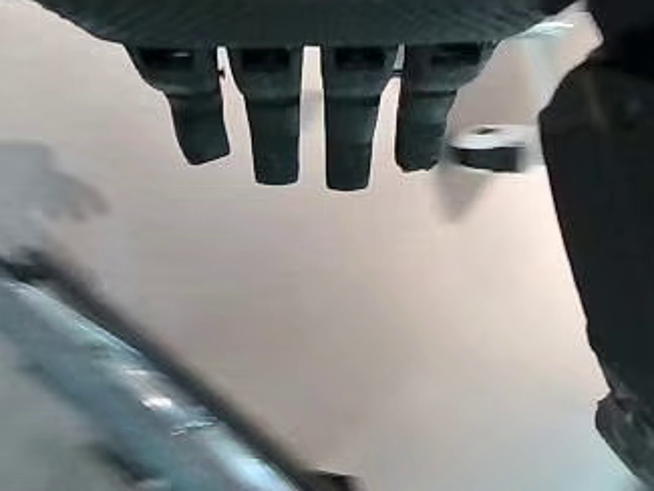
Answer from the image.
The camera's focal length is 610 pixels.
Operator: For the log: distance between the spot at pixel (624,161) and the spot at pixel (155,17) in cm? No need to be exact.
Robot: 6
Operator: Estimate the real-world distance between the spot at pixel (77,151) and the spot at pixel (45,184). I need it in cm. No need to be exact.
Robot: 4
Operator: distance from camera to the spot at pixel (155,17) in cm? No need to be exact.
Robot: 7
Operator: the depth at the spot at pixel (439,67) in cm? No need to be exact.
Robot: 13
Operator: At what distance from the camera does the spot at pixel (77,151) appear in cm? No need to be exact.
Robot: 61
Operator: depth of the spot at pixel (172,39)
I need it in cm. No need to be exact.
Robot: 8
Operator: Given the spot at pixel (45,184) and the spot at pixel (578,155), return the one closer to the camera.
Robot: spot at pixel (578,155)
